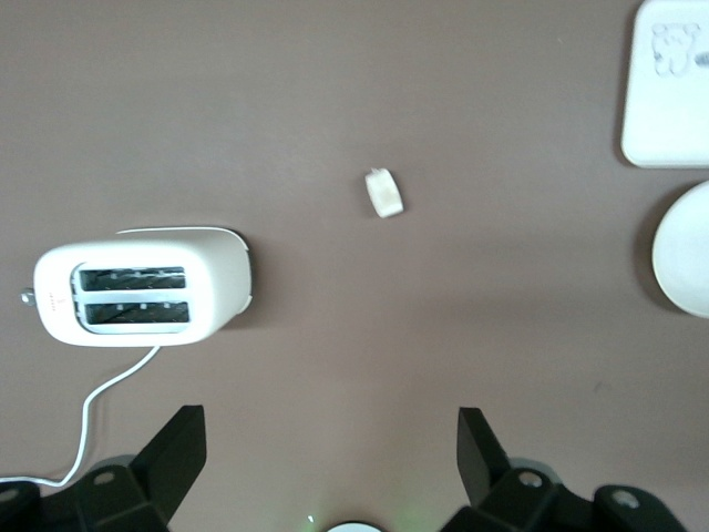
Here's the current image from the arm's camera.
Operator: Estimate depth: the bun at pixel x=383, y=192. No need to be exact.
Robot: 24 inches.
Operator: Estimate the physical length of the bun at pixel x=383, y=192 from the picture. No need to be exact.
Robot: My estimate is 3 inches.
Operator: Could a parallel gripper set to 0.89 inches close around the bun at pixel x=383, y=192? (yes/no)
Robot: No
